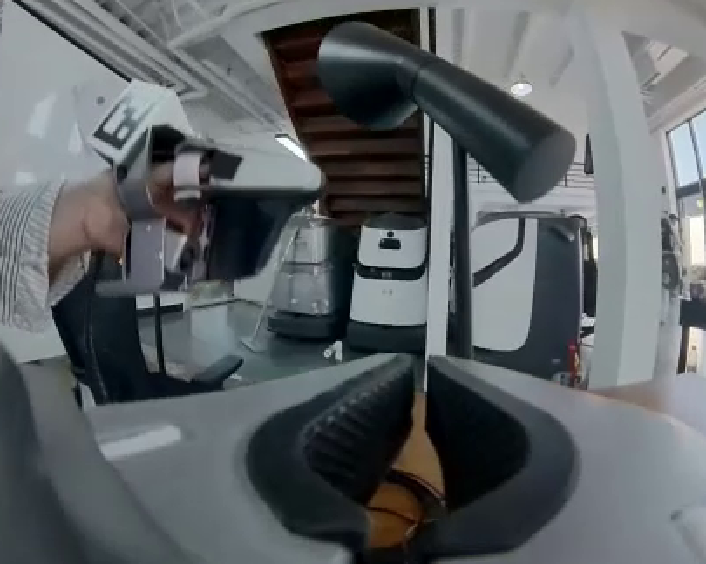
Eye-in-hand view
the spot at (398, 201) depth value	2.92 m
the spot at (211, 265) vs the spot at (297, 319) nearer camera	the spot at (211, 265)
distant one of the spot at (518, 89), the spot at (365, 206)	the spot at (518, 89)
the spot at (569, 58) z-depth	2.93 m
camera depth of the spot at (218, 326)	2.63 m
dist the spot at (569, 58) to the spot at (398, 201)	5.23 m
